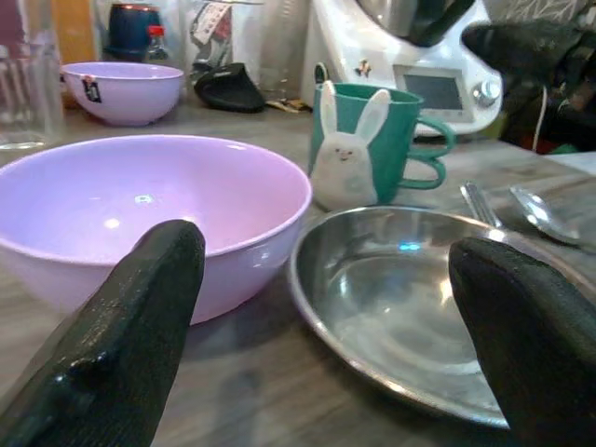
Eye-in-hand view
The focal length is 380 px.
What's the camera depth reading for the point at (52, 109)? 300 mm
What's the camera depth reading for the point at (331, 136)? 264 mm
What's the camera depth reading for the point at (576, 246)? 294 mm
What's the camera depth reading for the point at (118, 17)? 527 mm
What's the camera depth reading for the point at (196, 20)? 578 mm
What's the camera depth reading for the point at (386, 259)? 231 mm
At what distance from the camera does the point at (329, 107) appear? 259 mm
Length of the straight line joining the point at (329, 107) and the point at (196, 20)? 433 mm
